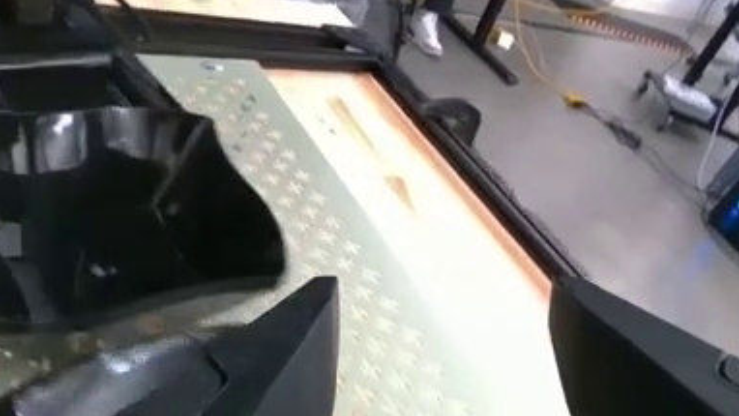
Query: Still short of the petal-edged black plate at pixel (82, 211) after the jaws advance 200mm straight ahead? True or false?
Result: false
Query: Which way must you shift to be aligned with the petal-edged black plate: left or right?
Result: left
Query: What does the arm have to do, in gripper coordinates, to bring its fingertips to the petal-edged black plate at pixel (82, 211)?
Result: 121mm left, 29mm down, 109mm forward
